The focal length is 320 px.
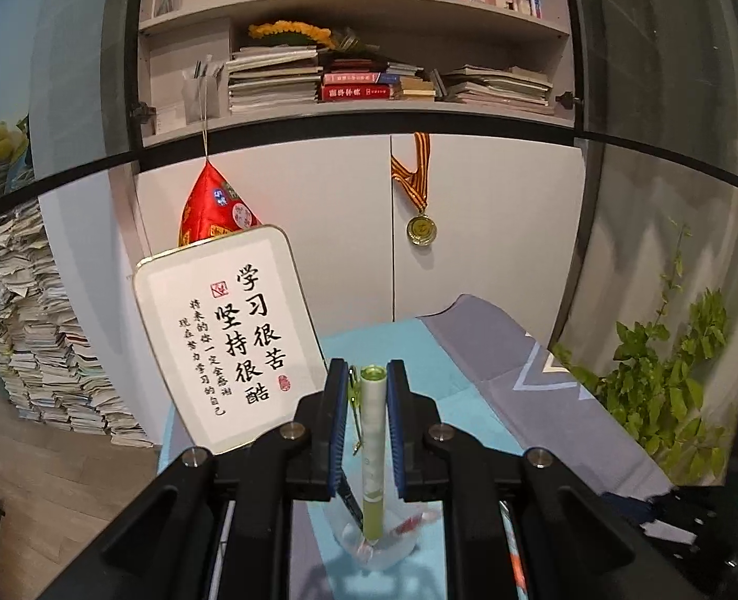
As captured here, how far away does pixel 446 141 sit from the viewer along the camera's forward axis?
1.868 ft

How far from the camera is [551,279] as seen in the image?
80.4cm

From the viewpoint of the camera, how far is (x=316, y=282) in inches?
26.25

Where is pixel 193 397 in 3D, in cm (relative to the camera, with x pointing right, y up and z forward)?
(-19.8, -11.2, 31.2)

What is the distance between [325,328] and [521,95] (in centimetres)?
78.3

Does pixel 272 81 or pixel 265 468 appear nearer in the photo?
pixel 265 468

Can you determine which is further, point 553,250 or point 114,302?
point 553,250

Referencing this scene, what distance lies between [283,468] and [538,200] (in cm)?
79.2

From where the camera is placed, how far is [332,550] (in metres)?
0.24

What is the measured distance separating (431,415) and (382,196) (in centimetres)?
56.4

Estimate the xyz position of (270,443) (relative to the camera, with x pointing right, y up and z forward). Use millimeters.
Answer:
(-25, -37, 73)

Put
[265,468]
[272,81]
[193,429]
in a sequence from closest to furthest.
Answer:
[265,468] → [193,429] → [272,81]

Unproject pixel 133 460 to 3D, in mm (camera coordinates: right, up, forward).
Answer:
(-804, -558, 772)

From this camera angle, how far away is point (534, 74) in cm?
61.6

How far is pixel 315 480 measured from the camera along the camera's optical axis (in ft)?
0.22

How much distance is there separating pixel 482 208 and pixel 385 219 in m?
0.22

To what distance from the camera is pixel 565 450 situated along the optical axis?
0.30m

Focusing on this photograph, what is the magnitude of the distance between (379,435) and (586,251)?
37.44 inches

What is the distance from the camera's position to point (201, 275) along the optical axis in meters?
0.32

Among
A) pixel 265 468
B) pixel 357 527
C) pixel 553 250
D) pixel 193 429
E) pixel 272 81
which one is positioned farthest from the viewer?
pixel 553 250

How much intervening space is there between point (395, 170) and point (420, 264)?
0.708ft

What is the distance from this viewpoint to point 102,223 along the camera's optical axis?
1.446 ft
